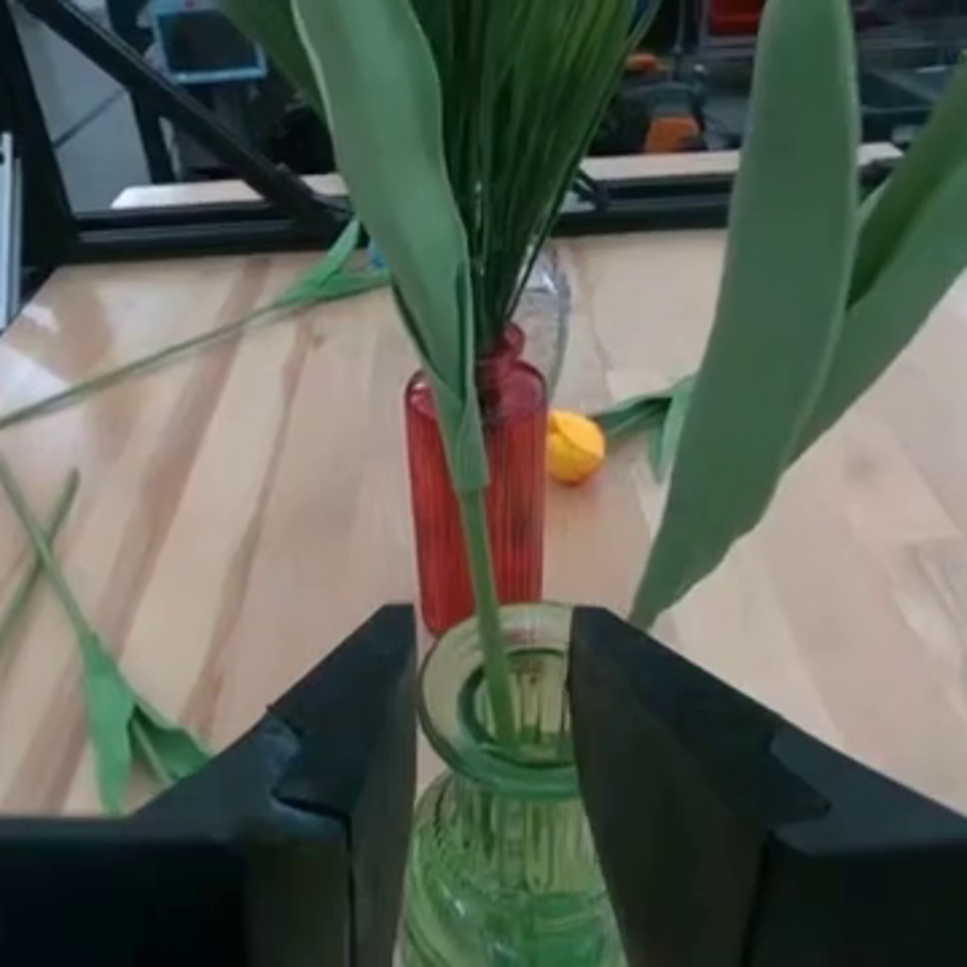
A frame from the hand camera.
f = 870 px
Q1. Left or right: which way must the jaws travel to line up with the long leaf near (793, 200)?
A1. It's right for the long leaf near (793, 200).

